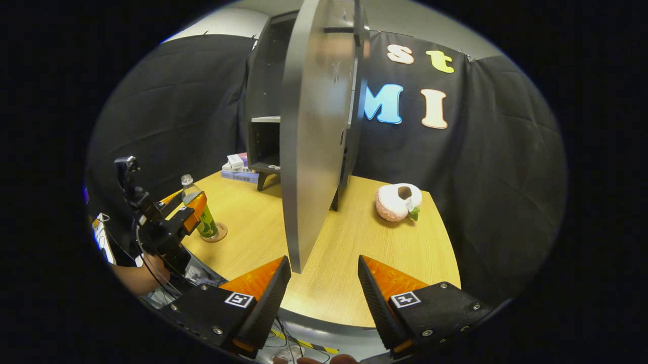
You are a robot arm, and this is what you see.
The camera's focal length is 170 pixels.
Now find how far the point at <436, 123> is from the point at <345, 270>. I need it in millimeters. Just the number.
908
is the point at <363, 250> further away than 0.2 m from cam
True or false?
true
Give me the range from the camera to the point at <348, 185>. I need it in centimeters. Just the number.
71.5
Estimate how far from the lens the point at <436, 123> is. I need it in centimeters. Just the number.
67.3
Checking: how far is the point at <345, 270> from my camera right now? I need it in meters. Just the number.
0.331
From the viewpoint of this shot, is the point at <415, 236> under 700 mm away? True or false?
true
